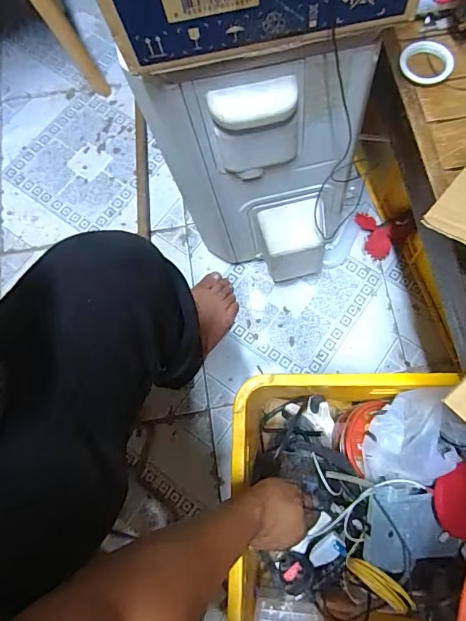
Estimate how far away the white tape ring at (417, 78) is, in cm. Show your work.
Edge pixels: (398, 62), (455, 62)
True span: about 7.9 cm
Span in the image = 455 - 398 = 57 px
Focal length: about 440 px
Distance from the camera = focal length * true span / span in the image = 440 * 7.9 / 57 = 61.0 cm
